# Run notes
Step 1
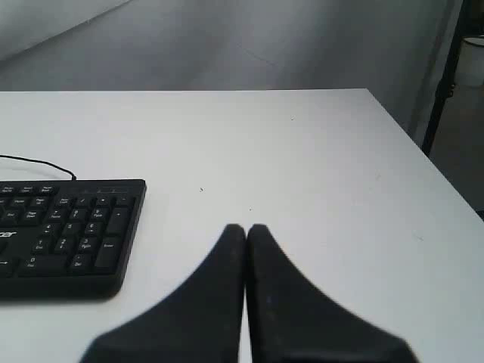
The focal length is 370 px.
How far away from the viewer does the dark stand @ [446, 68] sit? 97.3 centimeters or so.
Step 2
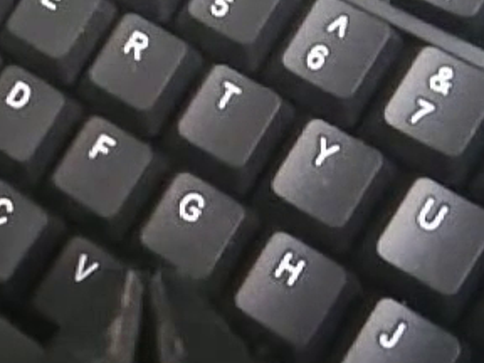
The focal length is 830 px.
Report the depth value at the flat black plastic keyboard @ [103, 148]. Around 14.4 centimeters.
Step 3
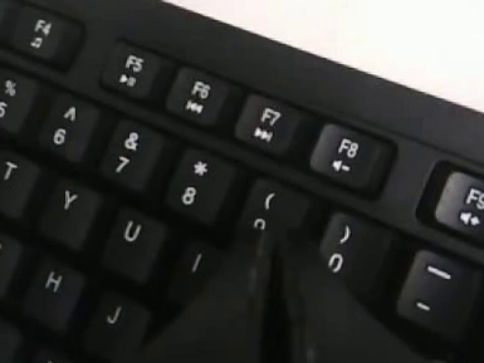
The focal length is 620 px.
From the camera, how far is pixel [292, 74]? Roughly 14.5 centimeters.
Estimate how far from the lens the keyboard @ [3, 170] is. About 16.3 centimeters from the camera.
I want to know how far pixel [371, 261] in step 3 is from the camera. 13.3 centimeters or so.
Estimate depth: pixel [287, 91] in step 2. It's about 14.5 centimeters away.
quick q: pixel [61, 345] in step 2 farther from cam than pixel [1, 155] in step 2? No
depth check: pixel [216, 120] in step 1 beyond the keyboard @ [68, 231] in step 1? Yes
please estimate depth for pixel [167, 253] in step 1 Looks like 35.0 centimeters.
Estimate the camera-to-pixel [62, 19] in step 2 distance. Close to 14.8 centimeters.
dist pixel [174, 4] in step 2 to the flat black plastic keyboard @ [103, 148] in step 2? Roughly 2.9 centimeters.
